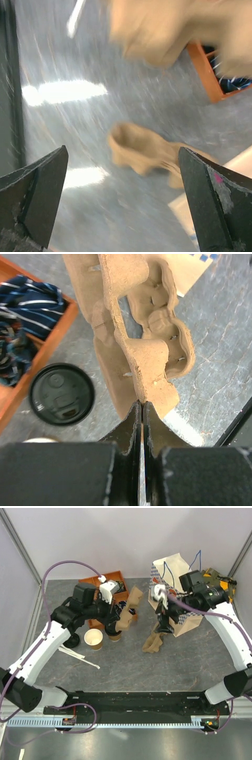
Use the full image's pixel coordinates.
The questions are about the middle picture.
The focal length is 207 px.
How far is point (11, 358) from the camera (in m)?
0.30
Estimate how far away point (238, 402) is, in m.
0.47
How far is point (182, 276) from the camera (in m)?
0.41
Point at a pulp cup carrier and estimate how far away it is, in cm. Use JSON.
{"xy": [150, 355], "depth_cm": 15.6}
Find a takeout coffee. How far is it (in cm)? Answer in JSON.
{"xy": [62, 394], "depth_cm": 27.2}
